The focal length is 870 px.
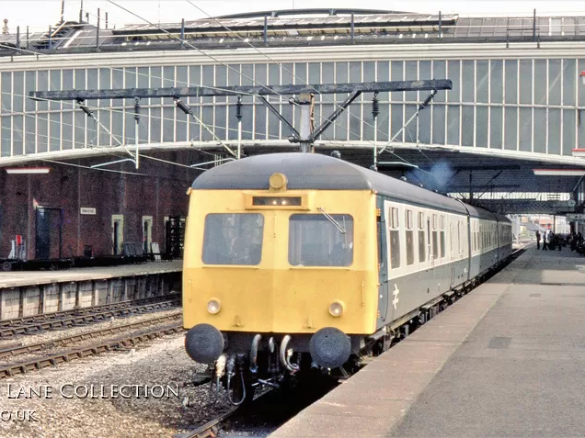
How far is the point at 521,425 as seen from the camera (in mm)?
7668

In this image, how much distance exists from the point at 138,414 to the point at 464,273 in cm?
1269

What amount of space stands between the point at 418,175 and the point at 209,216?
3668cm

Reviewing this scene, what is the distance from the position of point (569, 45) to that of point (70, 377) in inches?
972

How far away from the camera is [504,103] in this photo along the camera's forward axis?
107 ft

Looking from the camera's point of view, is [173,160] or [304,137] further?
[173,160]

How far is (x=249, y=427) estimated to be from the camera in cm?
997

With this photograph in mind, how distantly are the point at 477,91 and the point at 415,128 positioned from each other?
2643 millimetres

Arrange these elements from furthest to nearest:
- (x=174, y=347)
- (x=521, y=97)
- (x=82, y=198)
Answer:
(x=82, y=198)
(x=521, y=97)
(x=174, y=347)

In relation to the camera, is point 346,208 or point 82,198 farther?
point 82,198

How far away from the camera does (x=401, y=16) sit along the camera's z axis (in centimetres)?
3841

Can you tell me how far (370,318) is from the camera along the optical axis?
33.1 ft

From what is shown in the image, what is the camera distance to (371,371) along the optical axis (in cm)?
1040

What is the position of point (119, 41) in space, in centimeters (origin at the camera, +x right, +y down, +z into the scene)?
(-756, -774, 3792)

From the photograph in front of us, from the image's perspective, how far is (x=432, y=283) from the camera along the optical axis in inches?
613

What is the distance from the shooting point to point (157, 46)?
34.8m

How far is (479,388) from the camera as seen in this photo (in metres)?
9.30

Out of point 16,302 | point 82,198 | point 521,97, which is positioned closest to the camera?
point 16,302

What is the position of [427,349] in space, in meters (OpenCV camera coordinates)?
(1.86, 1.81, 12.16)

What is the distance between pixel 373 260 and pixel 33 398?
4.75 meters

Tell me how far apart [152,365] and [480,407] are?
7.16m

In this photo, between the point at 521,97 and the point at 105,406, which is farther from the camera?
the point at 521,97

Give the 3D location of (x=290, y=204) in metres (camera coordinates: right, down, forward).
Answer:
(-0.03, -0.17, 10.23)
